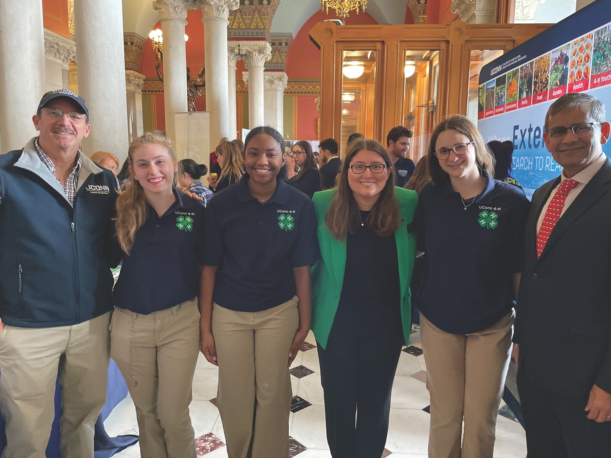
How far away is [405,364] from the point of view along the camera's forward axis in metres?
3.42

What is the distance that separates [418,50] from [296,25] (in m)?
12.2

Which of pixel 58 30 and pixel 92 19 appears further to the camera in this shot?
pixel 58 30

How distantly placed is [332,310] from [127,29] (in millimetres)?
16597

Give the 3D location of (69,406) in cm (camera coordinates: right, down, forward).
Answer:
(-102, 77, 186)

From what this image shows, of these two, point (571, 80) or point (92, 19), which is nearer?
point (571, 80)

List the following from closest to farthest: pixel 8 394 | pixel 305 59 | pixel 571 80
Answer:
pixel 8 394 < pixel 571 80 < pixel 305 59

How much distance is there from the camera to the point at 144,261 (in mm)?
1767

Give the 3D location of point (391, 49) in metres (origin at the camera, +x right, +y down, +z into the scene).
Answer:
(1.00, -2.09, 5.01)

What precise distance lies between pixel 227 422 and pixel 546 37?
3745mm

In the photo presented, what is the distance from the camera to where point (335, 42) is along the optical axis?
4898 millimetres

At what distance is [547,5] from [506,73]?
7.05 ft

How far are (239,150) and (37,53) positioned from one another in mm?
2194

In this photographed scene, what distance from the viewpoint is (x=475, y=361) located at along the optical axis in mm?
1723

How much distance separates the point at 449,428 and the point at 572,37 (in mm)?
2952

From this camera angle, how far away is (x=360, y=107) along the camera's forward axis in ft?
17.1

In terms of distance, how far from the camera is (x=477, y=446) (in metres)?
1.76

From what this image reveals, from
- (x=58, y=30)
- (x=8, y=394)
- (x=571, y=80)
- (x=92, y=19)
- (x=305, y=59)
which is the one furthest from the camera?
(x=305, y=59)

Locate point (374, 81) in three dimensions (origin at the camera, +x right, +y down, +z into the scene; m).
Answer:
(0.82, -1.75, 5.13)

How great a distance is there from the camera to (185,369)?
184cm

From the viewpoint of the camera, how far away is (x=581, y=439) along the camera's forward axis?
1423mm

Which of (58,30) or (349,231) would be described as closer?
(349,231)

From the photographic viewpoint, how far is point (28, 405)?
169 centimetres
